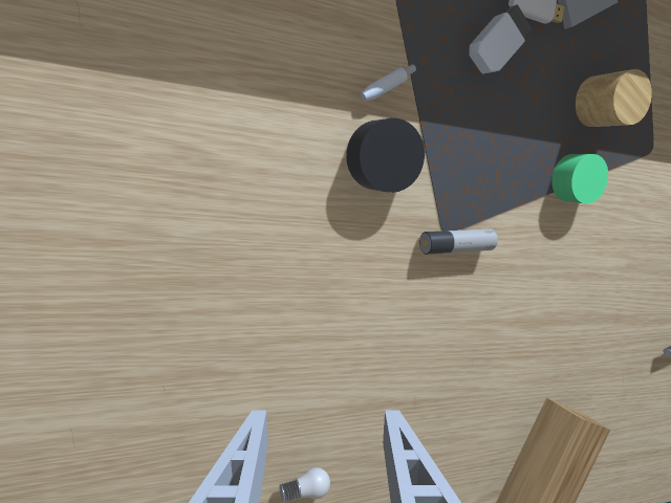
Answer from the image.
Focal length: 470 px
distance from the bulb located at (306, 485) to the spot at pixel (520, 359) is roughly 9 in
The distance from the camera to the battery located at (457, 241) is 15 in.
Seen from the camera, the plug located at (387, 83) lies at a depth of 13 in.
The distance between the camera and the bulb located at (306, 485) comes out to 15 in.
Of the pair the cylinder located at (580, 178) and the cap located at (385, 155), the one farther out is the cylinder.
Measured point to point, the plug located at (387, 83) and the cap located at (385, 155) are 2 in apart.
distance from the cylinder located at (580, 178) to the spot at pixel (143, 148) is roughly 14 in
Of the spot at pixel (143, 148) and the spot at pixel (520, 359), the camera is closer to the spot at pixel (143, 148).
